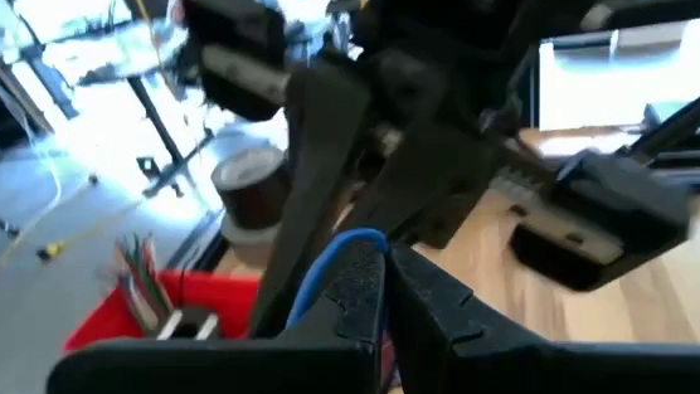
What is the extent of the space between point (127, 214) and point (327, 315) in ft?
8.864

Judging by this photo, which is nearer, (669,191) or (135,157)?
(669,191)

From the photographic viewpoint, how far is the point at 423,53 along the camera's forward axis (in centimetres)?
15.0

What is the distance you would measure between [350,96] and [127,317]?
1.255 feet

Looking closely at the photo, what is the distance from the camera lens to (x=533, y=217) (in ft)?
0.550

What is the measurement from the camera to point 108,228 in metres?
2.336

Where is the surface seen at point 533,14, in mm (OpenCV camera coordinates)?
(60, -60, 135)

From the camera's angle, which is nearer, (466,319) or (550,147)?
(466,319)

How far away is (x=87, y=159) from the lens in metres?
3.316

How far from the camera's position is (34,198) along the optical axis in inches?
114.91

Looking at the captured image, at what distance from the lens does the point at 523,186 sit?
0.158 m

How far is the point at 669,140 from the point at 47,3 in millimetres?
3616

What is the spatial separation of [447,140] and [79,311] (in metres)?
2.153

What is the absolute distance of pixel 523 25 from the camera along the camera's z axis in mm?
138

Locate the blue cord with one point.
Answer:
(322, 259)

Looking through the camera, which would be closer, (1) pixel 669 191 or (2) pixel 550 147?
(1) pixel 669 191

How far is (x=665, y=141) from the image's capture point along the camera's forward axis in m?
0.447

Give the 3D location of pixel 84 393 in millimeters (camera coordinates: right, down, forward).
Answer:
(-24, 18, 35)
